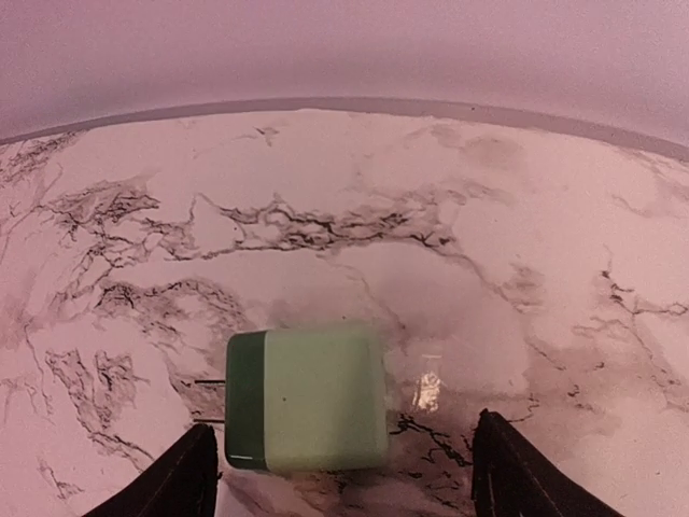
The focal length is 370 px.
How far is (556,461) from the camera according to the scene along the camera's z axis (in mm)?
92

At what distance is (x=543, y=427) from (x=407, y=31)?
0.18 metres

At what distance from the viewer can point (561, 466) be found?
0.296ft

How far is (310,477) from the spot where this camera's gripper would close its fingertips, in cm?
2.5

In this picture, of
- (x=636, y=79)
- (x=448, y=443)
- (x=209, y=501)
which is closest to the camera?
(x=209, y=501)

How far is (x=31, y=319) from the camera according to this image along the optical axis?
0.16 metres

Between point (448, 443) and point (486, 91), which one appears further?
point (486, 91)

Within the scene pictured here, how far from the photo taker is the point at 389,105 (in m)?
0.18

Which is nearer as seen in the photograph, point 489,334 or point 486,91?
point 489,334

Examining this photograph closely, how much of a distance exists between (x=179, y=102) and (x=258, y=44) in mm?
82

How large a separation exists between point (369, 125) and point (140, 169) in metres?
0.13

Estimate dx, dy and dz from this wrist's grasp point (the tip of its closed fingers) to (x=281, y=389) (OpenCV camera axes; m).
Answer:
(-0.016, -0.016, 0.002)

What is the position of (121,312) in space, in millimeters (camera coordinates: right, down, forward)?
(-98, 26, 149)

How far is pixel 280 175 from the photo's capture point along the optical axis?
16.6cm

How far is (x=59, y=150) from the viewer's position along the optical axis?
0.24 metres

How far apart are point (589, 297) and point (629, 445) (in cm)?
5.6

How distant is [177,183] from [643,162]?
235 mm

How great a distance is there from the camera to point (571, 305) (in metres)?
0.11

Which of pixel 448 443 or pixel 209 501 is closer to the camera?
pixel 209 501

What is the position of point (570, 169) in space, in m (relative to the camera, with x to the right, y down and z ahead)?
(0.103, -0.038, 0.139)

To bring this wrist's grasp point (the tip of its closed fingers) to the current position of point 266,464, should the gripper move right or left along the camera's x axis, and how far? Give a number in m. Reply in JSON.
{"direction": "left", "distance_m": 0.020}

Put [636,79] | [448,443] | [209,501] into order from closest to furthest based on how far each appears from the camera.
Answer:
[209,501], [448,443], [636,79]

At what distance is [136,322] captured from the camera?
0.14 m

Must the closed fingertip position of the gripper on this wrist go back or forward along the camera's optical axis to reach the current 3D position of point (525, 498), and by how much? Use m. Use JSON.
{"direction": "back", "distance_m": 0.036}

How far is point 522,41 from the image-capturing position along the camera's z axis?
144 mm

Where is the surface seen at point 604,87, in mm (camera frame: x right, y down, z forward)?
(141, -88, 146)

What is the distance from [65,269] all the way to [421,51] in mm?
226
